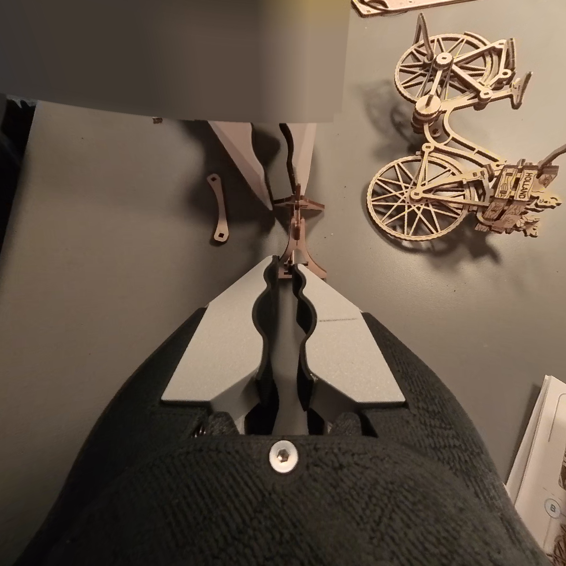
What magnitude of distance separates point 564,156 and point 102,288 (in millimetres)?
370

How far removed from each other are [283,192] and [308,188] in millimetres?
20

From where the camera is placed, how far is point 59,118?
19.8 cm

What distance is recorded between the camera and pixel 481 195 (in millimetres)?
167

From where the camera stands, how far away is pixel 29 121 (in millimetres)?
200

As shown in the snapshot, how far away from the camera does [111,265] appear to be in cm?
15.9

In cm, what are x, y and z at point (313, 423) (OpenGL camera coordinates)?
(1.7, -7.6, -13.2)

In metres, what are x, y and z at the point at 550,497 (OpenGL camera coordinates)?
(0.130, -0.104, -0.117)

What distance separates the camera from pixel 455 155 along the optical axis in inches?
6.88

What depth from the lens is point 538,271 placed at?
0.169 m

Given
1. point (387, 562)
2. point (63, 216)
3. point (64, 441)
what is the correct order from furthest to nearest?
point (63, 216)
point (64, 441)
point (387, 562)

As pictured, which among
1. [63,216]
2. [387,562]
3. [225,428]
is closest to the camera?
[387,562]

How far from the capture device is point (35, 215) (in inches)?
6.62

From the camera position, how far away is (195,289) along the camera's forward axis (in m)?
0.155

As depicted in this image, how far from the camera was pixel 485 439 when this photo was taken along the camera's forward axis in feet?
0.434

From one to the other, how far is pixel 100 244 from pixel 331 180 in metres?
0.168

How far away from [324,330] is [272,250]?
0.092 meters

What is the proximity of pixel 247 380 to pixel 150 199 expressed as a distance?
161mm

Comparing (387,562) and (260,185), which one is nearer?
(387,562)

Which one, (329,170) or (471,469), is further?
(329,170)

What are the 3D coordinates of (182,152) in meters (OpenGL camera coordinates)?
(-0.077, 0.101, -0.192)

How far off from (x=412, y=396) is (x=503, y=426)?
12.3 cm

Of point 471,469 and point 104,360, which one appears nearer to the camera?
point 471,469
